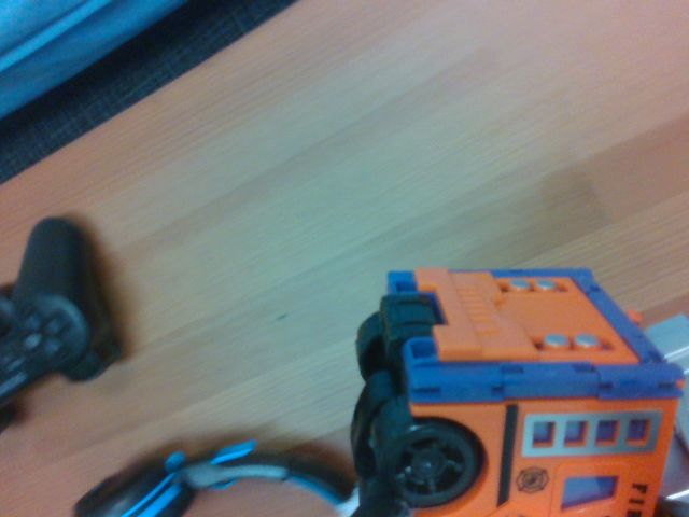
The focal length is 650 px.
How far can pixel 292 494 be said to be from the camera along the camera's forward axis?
358 millimetres

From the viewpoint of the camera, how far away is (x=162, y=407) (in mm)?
372

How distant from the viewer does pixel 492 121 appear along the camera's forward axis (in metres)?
0.33

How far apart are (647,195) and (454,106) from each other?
102mm

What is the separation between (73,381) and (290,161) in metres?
0.17

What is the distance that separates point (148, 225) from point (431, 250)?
0.524ft

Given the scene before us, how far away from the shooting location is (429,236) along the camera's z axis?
336 mm

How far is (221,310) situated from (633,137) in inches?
9.01

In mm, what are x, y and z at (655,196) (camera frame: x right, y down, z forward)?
(147, -26, 313)

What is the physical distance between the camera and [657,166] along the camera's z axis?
1.024 ft

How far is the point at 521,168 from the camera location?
12.77 inches

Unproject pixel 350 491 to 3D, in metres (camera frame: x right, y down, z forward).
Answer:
(0.002, 0.121, 0.333)

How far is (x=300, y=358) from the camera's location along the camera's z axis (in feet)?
1.16

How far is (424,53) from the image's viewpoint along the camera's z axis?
33.4 centimetres

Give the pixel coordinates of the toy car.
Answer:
(537, 376)
